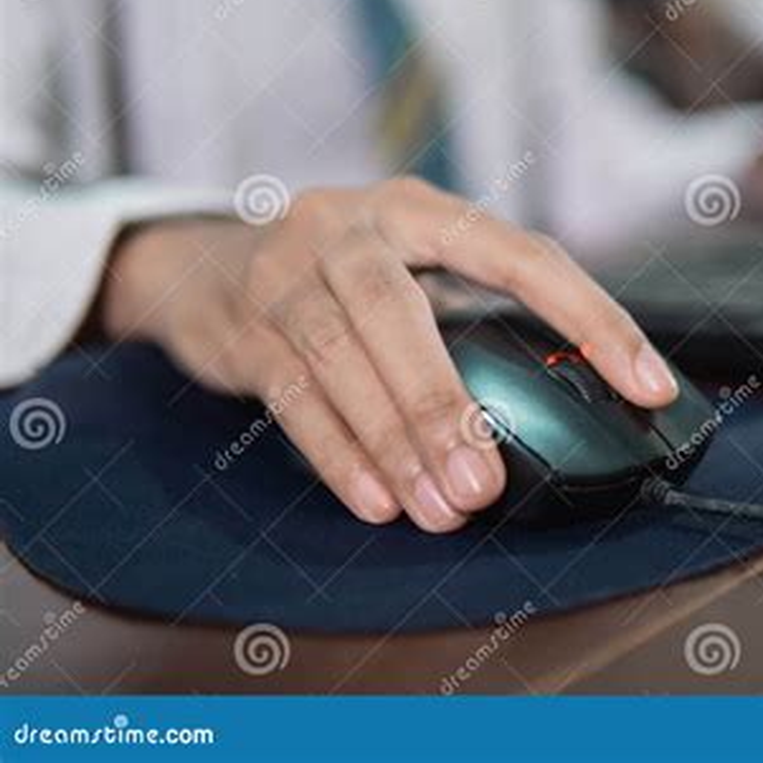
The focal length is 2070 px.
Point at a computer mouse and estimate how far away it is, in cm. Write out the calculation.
Position in the image: (569, 424)
Edge pixels: (442, 330), (678, 482)
Size in pixels = √((678 - 442)² + (482 - 330)²) = 281 px
Real size ≈ 7.5 cm
Distance from the camera = focal length · real size / size in pixels = 2070 · 7.5 / 281 = 55.2 cm
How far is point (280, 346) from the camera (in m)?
0.62
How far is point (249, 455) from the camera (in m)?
0.60
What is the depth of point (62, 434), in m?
0.63
